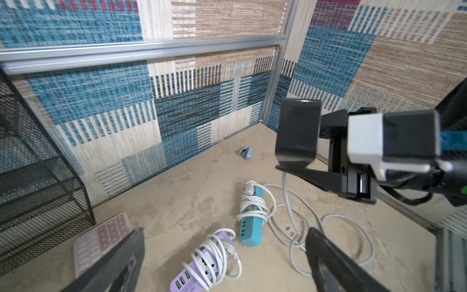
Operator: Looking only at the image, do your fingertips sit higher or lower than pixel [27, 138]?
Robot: lower
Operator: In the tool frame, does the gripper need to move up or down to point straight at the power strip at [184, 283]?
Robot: down
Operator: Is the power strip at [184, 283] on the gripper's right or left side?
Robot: left
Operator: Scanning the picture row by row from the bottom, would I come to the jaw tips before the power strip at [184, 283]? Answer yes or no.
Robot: no
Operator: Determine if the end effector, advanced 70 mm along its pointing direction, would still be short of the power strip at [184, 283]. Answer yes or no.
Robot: yes
